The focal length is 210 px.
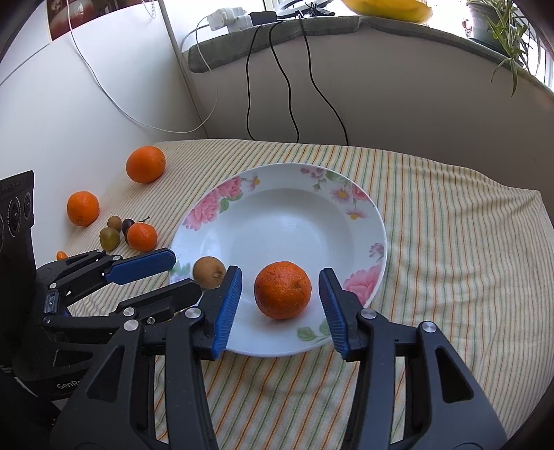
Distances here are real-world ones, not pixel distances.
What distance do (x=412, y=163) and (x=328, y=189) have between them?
0.135m

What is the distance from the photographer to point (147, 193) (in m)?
0.288

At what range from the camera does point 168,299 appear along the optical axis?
99 millimetres

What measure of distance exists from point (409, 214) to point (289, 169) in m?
0.127

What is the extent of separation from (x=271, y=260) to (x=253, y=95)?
0.377 meters

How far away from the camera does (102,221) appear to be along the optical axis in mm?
274

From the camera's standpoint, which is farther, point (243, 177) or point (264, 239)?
point (243, 177)

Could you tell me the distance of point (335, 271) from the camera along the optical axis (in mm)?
148

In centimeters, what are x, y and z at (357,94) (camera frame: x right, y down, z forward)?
(14.4, -23.1, 32.6)

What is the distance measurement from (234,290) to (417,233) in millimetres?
161

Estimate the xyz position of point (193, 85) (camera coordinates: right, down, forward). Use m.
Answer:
(-0.223, -0.349, 0.444)

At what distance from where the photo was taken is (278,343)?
0.109 meters

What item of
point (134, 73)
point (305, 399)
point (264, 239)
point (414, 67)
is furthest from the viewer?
point (134, 73)

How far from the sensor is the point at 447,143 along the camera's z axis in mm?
300

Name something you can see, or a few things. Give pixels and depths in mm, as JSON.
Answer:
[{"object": "brown round fruit", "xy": [208, 272], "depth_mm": 146}, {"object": "small mandarin", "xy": [282, 290], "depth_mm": 113}, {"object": "flowered plate", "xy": [364, 221], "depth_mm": 153}]

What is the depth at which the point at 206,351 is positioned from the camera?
0.060 meters

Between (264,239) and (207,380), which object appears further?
(264,239)

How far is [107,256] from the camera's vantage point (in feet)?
0.393
